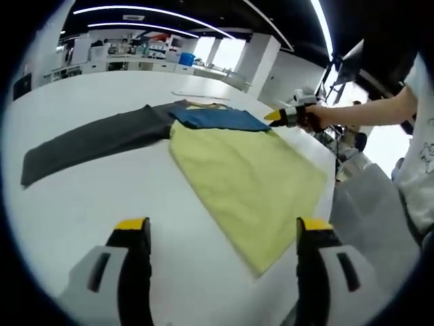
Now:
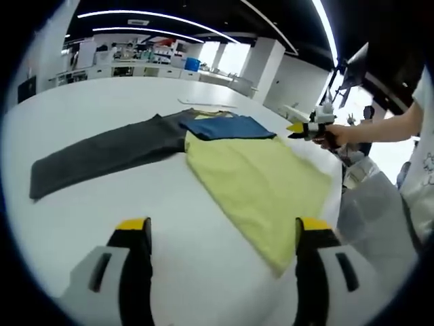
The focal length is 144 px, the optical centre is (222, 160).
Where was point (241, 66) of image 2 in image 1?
[236, 61]
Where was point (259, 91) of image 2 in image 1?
[253, 86]
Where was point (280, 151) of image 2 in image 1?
[272, 144]
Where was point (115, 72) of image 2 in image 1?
[110, 67]
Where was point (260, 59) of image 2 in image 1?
[255, 55]
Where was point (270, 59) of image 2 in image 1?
[266, 55]
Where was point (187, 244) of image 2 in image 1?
[168, 233]
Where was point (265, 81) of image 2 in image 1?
[260, 77]
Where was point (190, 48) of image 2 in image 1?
[185, 43]
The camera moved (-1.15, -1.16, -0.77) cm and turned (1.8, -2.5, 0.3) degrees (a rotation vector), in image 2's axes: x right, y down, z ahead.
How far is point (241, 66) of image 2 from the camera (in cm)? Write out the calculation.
In image 1: (236, 61)
Lens distortion: too large to triangulate
Depth: about 477.8 cm
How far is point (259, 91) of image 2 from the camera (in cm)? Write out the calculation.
In image 1: (253, 86)
Lens distortion: too large to triangulate
Depth: about 416.3 cm
